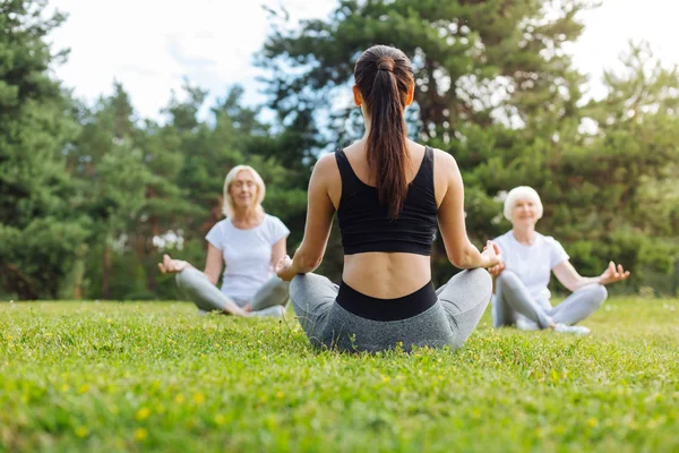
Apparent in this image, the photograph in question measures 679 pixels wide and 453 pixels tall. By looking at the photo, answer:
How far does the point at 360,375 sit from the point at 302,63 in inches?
687

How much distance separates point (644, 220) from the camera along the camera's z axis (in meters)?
18.6

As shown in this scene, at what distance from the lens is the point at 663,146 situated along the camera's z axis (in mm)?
16641

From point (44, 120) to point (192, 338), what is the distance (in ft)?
56.2

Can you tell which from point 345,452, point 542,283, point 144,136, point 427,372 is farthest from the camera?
point 144,136

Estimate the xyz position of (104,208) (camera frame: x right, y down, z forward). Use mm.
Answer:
(-7591, -567, 21938)

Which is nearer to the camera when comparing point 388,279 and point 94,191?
point 388,279

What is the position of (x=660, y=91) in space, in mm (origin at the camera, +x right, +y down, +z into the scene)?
(8591, -3621, 18172)

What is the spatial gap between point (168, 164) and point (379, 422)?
31040 millimetres

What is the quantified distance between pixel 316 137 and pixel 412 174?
1646 centimetres

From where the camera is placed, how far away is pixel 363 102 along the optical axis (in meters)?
3.83

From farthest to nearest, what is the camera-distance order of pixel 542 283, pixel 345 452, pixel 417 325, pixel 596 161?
pixel 596 161 > pixel 542 283 > pixel 417 325 > pixel 345 452

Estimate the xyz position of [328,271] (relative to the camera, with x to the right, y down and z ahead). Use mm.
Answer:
(-308, 1281, 19453)

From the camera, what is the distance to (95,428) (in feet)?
7.39

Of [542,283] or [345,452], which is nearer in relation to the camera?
[345,452]

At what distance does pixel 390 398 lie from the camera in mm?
2791

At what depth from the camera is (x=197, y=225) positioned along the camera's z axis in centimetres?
3394

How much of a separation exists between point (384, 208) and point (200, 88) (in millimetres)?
37197

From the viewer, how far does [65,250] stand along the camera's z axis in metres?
19.6

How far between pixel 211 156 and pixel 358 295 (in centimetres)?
3072

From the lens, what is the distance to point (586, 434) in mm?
2387

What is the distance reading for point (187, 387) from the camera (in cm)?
274

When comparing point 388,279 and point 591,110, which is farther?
point 591,110
